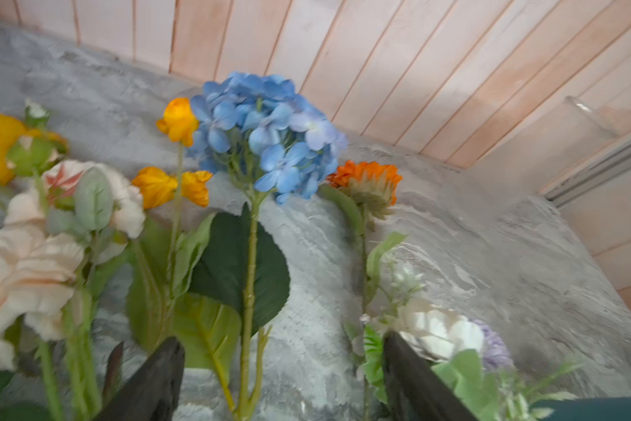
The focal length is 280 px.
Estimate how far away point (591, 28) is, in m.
0.424
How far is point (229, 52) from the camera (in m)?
0.416
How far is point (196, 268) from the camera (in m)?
0.234
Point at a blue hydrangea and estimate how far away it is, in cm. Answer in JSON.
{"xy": [265, 137], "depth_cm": 22.5}
